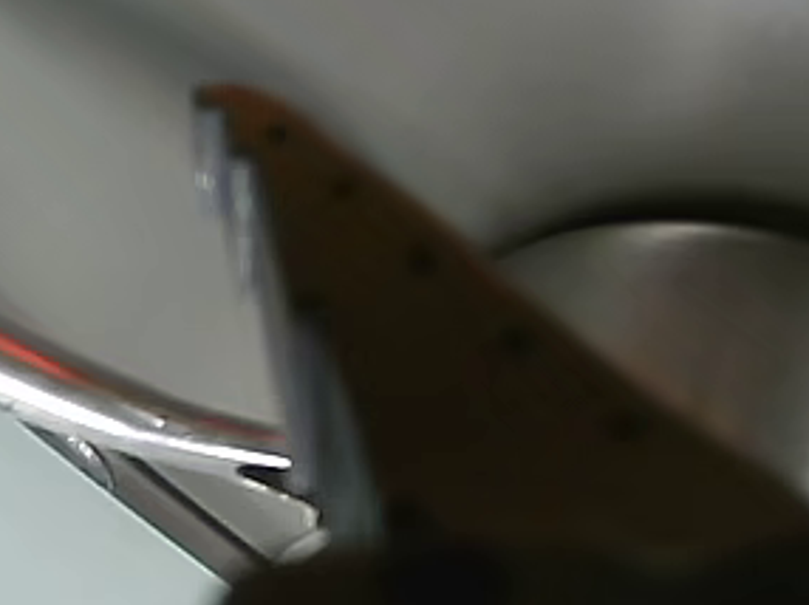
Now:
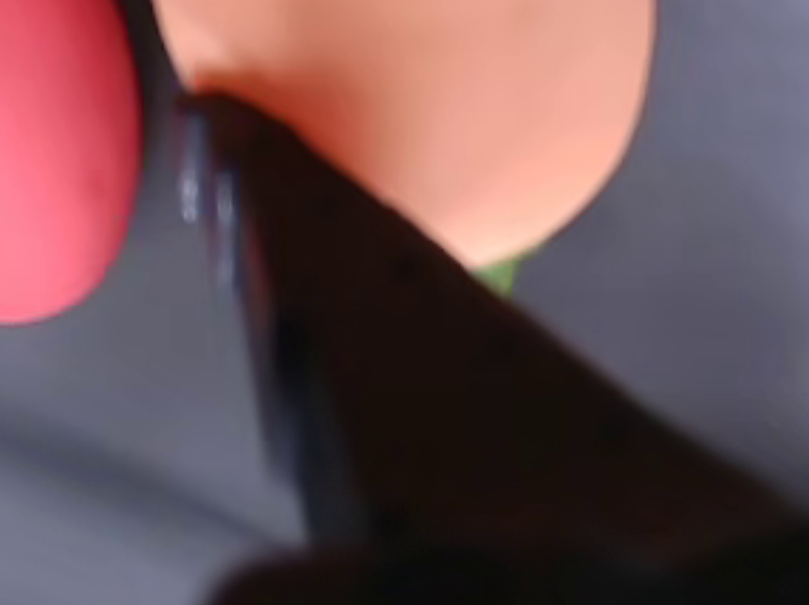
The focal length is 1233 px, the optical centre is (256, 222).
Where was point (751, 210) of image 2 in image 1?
out of view
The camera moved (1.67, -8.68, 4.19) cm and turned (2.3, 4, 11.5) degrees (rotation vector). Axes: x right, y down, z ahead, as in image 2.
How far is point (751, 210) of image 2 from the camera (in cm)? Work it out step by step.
In image 1: out of view, so can't triangulate
Depth by eye ≈ 15.1 cm
